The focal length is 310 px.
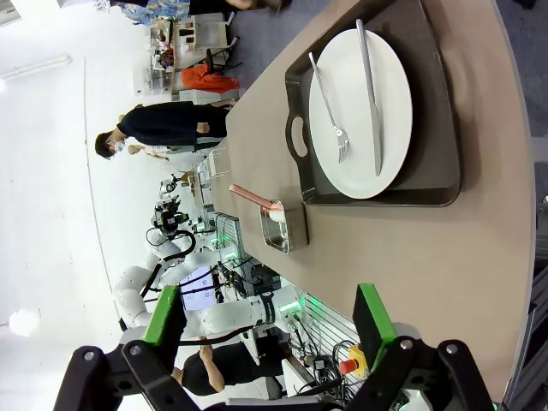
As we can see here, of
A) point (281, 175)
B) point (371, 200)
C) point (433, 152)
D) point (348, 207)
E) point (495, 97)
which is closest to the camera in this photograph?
point (495, 97)

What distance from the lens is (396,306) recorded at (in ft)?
1.489

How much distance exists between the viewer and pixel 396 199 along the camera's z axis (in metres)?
0.400

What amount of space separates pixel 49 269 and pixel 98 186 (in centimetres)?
156.4

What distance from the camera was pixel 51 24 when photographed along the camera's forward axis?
350.5 cm

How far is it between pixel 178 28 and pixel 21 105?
3058mm

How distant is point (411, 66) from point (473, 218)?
203 mm

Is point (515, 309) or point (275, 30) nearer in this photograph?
point (515, 309)

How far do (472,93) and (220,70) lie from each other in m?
4.480

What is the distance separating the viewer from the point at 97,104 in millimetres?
4301

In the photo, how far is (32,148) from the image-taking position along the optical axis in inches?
152.37

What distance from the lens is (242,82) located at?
370.9 centimetres

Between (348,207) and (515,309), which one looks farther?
(348,207)

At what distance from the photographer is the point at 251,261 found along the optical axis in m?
2.332

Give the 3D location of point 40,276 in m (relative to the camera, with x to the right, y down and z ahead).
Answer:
(-3.685, 1.031, 3.818)

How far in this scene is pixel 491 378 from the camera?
27.5cm

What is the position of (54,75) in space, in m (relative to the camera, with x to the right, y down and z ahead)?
(-3.759, -2.298, 3.972)

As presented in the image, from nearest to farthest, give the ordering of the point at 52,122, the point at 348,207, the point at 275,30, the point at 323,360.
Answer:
1. the point at 348,207
2. the point at 323,360
3. the point at 275,30
4. the point at 52,122

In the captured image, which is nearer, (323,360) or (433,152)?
(433,152)

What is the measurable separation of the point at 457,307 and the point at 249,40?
368.1 cm

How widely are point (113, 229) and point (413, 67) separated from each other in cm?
490.8

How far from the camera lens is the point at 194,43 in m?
3.652

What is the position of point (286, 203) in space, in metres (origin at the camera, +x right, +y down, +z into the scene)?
(0.026, -0.016, 0.701)
